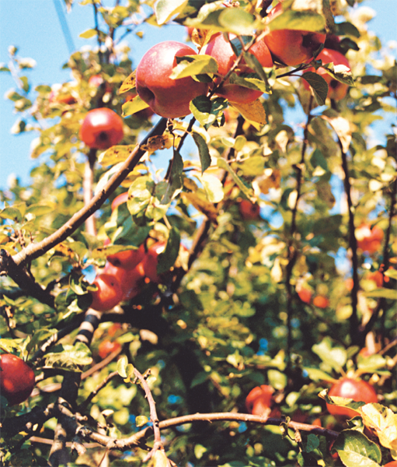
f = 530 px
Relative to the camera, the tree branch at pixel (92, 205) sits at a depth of 25.2 inches.
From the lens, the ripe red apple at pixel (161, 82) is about 22.0 inches away.
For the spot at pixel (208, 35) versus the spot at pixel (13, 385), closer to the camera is the spot at pixel (208, 35).
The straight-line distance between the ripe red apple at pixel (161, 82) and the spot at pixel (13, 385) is 16.3 inches.
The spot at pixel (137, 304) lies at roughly 35.5 inches from the camera.
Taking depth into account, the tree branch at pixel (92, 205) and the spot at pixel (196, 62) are 8.7 inches apart.
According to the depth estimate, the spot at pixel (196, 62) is 20.1 inches from the camera.
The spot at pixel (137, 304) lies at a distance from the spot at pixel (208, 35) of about 19.1 inches.
